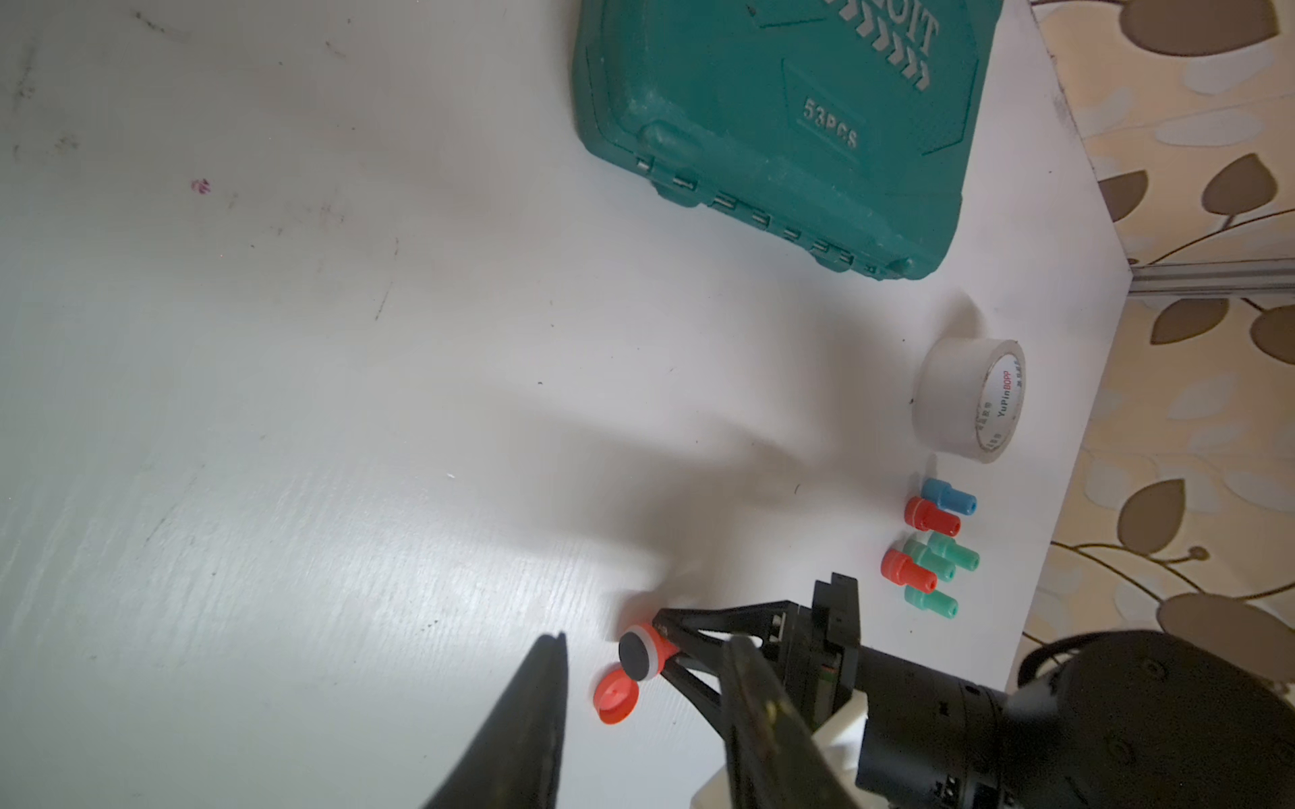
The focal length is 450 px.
The width across the stamp at [642, 652] works out to 2.7 centimetres.
The stamp at [642, 652] is at a depth of 25.2 centimetres.
